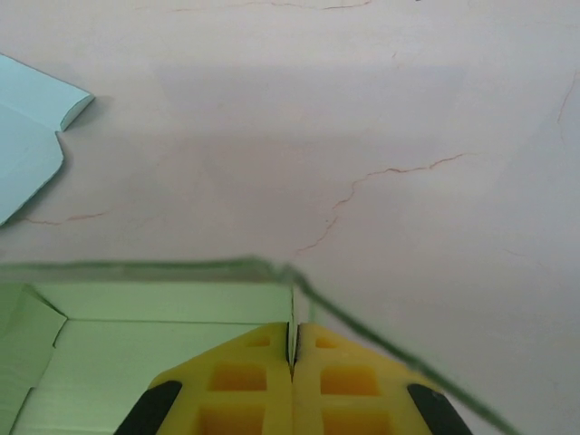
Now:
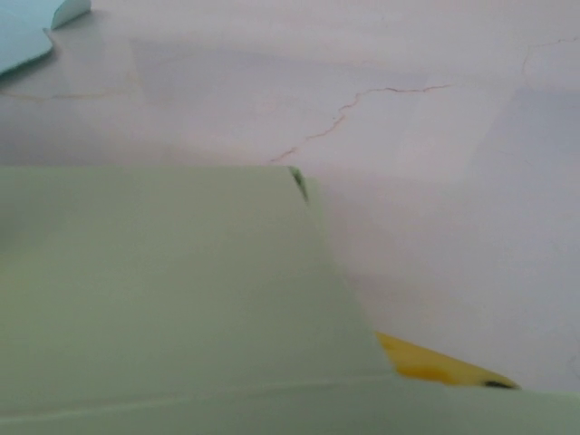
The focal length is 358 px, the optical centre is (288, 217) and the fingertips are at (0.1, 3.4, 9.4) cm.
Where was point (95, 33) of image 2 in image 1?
[103, 129]
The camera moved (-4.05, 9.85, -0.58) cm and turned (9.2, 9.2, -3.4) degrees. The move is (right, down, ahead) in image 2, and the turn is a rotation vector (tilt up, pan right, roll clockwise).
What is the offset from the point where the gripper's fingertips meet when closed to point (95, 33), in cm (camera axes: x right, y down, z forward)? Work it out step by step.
Same point in image 1: (103, 129)
Lens distortion: small
With the camera's turn undone = (103, 129) rotated by (-9.2, -9.2, 3.4) degrees = (35, 169)
Shift in y = 169 − 33 = 136 px
Pixels from centre = 169 − 217 = -48 px
Depth = (focal length × move down − pixels from centre × move ahead) ÷ shift = (358 × 9.85 − (-48) × (-0.58)) ÷ 136 = (3526.3 − 27.84) ÷ 136 = 3498.46 ÷ 136 = 25.7 cm
Right of the camera ≈ -14.0 cm
Down from the camera ≈ -13.4 cm
From the fingertips = (right, down, depth) − fingertips = (-14.0, -13.4, 25.7) − (0.1, 3.4, 9.4) = (-14.1, -16.8, 16.3) cm
If I closed now, would that point be between the fingertips? no
